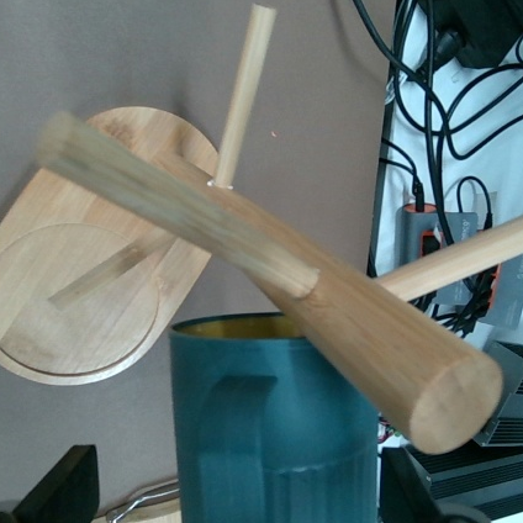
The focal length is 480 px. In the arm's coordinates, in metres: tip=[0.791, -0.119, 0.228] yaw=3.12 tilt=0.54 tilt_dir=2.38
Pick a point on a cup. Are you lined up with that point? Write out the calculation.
Cup: pixel (278, 461)
Where the gripper would land: (239, 474)
Offset right in the image ≈ 0.007 m
Offset up in the image ≈ 0.019 m
Image right, in the arm's axes = (cos(yaw), sin(yaw)) = (cos(3.12), sin(3.12)) = (-1.000, 0.022)
Image up, in the arm's axes = (-sin(yaw), cos(yaw)) = (-0.022, -1.000)
Move = offset right × image right + offset up × image up = 0.007 × (-1.000, 0.022) + 0.019 × (-0.022, -1.000) = (-0.007, -0.019) m
New position = tip + move = (0.791, -0.119) + (-0.007, -0.019) = (0.784, -0.138) m
Length of the move = √((-0.007)² + (-0.019)²) = 0.02025 m
Lined up (within 0.02 m)? 0.02025 ≥ 0.02, so no
